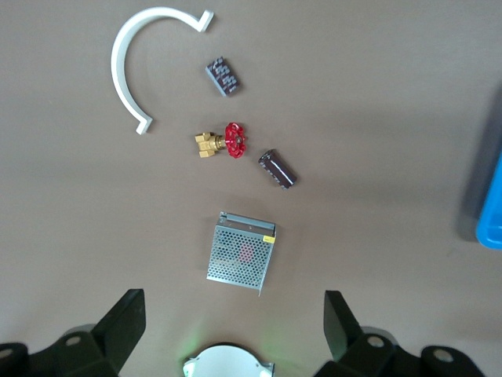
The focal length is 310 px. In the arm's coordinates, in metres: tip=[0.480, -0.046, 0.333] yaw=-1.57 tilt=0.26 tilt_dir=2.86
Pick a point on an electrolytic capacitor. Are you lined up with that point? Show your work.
Electrolytic capacitor: pixel (278, 169)
Where the gripper would land: (261, 163)
Offset right in the picture ≈ 0.027 m
Offset up in the picture ≈ -0.010 m
Picture right, in the arm's axes = (cos(yaw), sin(yaw)) = (cos(-1.57), sin(-1.57)) = (0.001, -1.000)
Picture up, in the arm's axes = (-sin(yaw), cos(yaw)) = (1.000, 0.001)
Move = offset right · picture right + offset up · picture up = 0.027 · (0.001, -1.000) + (-0.010) · (1.000, 0.001) = (-0.010, -0.027) m
Goal = tip + move = (0.480, -0.046) + (-0.010, -0.027) = (0.470, -0.073) m
Distance to move = √((-0.010)² + (-0.027)²) = 0.029 m
Lined up (within 0.02 m)? 0.029 ≥ 0.02, so no
